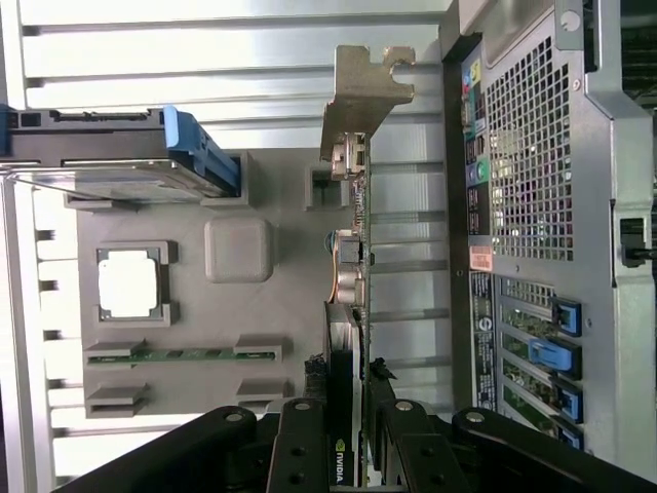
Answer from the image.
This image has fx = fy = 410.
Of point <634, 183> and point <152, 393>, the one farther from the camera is point <152, 393>.
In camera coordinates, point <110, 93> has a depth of 12.5 inches.
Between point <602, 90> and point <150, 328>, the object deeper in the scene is point <150, 328>.
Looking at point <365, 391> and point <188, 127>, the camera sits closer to point <365, 391>.
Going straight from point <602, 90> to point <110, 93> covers 13.0 inches.
